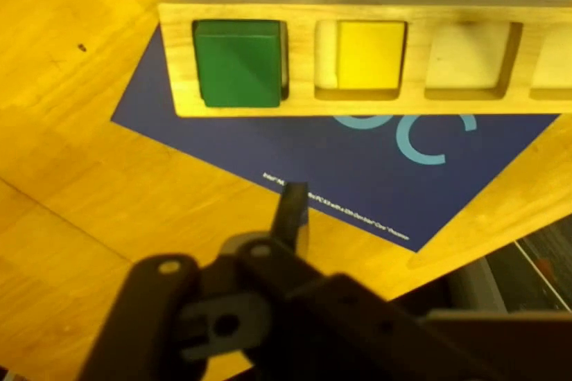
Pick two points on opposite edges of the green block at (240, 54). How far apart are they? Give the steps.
True size ~ 3.7 cm
Edges: (240, 19), (240, 107)
Size in pixels = 107 - 19 = 88 px
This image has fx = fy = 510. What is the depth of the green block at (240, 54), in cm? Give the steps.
Depth = focal length * true size / size in pixels = 510 * 3.7 / 88 = 21.4 cm
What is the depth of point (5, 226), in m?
0.438
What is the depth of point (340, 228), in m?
0.469
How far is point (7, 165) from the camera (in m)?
0.401
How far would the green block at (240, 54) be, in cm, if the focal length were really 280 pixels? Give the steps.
Depth = focal length * true size / size in pixels = 280 * 3.7 / 88 = 11.8 cm
